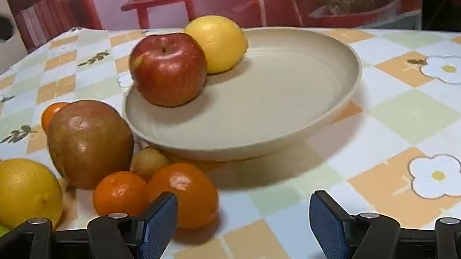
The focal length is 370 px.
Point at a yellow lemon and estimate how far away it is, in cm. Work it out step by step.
Location: (217, 43)
Endpoints: (204, 16), (234, 67)
Apparent size = √((234 - 204)² + (67 - 16)²) = 59 px
True size ≈ 5.7 cm
Depth = focal length · true size / apparent size = 370 · 5.7 / 59 = 35.7 cm
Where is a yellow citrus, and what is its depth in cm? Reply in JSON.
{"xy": [21, 192], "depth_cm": 19.1}
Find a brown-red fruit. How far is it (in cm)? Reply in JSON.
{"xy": [89, 143], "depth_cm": 22.2}
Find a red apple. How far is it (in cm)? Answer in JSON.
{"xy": [168, 75], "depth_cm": 28.4}
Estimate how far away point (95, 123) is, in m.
0.23
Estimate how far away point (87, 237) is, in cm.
8.7
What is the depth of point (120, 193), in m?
0.21
